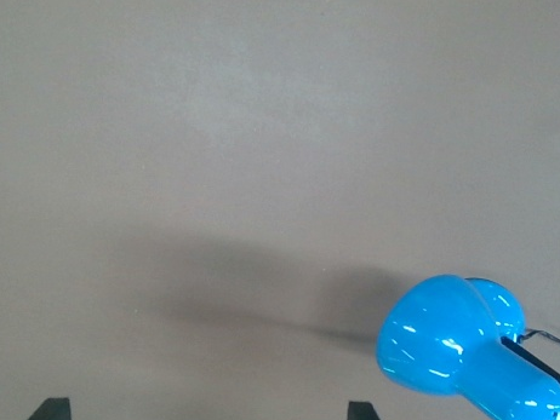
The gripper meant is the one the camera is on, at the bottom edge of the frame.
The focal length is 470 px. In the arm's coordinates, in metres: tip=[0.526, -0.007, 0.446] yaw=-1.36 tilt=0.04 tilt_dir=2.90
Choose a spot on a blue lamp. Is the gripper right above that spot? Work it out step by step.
Blue lamp: pixel (449, 339)
Where the gripper would land: (240, 233)
Error right in the image ≈ 0.175 m
Error up in the image ≈ -0.057 m
Image right, in the arm's axes = (cos(yaw), sin(yaw)) = (cos(-1.36), sin(-1.36)) = (0.209, -0.978)
Image up, in the arm's axes = (-sin(yaw), cos(yaw)) = (0.978, 0.209)
Move = error right × image right + error up × image up = 0.175 × (0.209, -0.978) + (-0.057) × (0.978, 0.209) = (-0.019, -0.183) m
Goal = tip + move = (0.526, -0.007) + (-0.019, -0.183) = (0.507, -0.190) m
Distance to move = √((-0.019)² + (-0.183)²) = 0.184 m
Lined up (within 0.02 m)? 0.184 ≥ 0.02, so no
